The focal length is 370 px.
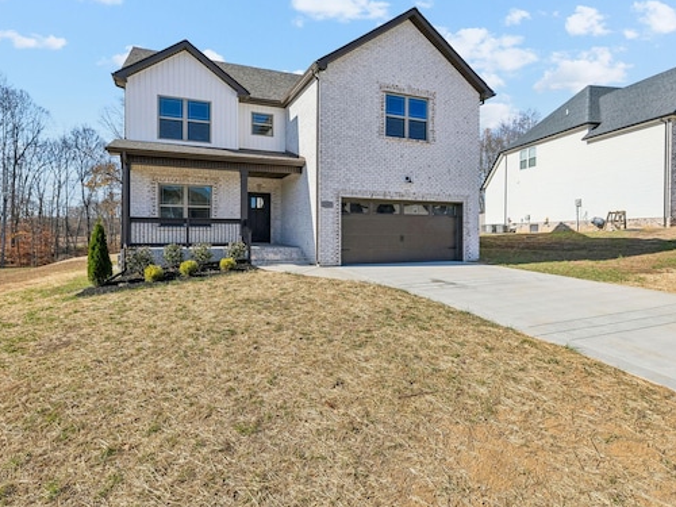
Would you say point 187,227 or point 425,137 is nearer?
point 187,227

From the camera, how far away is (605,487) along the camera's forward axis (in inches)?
109

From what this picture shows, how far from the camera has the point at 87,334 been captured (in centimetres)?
536

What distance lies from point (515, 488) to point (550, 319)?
15.3ft

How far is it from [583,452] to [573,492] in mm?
556

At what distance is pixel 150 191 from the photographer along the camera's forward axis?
12.7 m

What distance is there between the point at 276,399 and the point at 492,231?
32221 mm

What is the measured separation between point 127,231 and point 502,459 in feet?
37.0

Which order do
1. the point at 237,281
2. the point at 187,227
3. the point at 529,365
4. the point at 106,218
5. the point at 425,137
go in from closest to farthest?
1. the point at 529,365
2. the point at 237,281
3. the point at 187,227
4. the point at 425,137
5. the point at 106,218

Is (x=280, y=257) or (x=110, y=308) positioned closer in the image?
(x=110, y=308)

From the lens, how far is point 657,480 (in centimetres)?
288

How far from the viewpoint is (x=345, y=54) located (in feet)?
41.4

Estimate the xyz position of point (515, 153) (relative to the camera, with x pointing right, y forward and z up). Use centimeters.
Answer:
(1427, 3112, 815)

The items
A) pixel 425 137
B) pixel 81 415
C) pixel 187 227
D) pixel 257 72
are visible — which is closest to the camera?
pixel 81 415

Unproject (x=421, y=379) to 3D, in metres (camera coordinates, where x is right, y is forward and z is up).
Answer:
(0.89, 4.21, -1.37)

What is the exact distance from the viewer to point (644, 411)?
378 centimetres

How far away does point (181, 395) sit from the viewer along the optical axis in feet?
12.2

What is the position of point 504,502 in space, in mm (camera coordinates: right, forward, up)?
(1087, 2587, -1632)

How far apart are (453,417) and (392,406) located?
55 cm

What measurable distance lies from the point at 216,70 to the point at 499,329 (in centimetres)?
1295

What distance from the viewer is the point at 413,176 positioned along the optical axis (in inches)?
547

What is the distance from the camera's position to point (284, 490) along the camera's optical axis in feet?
8.44

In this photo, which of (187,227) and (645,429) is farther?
(187,227)
